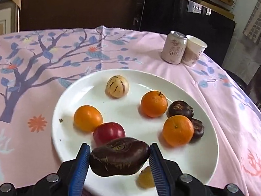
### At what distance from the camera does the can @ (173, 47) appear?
about 0.426 m

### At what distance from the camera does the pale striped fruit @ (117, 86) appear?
about 0.275 m

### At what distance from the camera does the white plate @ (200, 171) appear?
about 0.200 m

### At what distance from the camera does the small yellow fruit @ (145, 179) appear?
about 0.175 m

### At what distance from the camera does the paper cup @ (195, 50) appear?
about 0.430 m

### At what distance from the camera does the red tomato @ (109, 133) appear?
about 0.196 m

